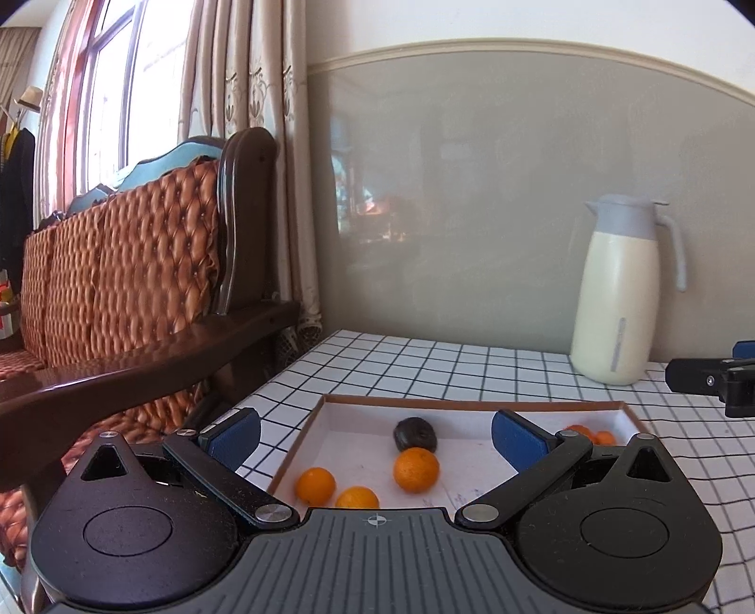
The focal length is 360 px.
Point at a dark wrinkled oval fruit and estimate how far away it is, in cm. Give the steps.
Pixel: (416, 433)
Edge pixels: (392, 433), (435, 435)
Span in pixels = √((435 − 392)² + (435 − 433)²) = 43 px
True span ≈ 4.1 cm
Depth = focal length × true span / span in pixels = 360 × 4.1 / 43 = 34.3 cm
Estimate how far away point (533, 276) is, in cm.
57.4
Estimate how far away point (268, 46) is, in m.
0.530
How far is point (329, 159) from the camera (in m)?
0.642
